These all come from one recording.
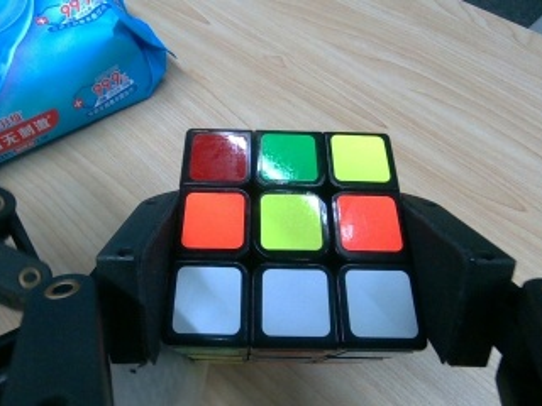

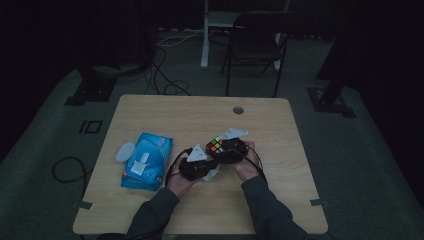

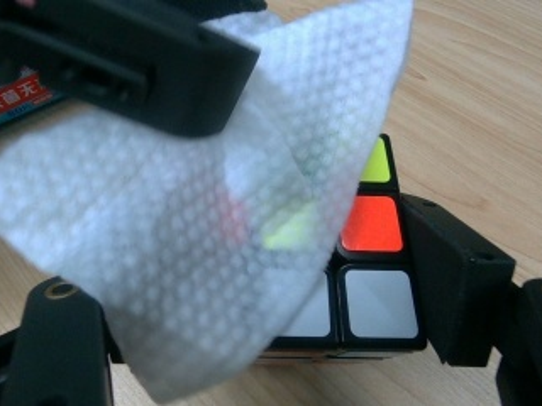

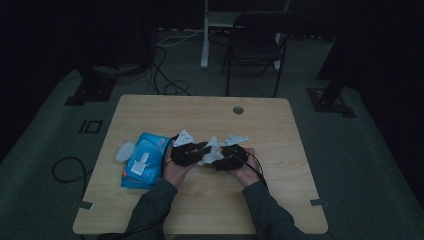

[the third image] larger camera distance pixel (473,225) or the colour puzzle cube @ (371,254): pixel (473,225)
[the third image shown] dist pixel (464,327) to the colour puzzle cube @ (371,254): 0.9 inches
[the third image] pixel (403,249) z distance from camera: 3.4 inches
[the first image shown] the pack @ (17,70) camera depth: 7.6 inches
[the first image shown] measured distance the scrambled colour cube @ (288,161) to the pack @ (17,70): 7.4 inches
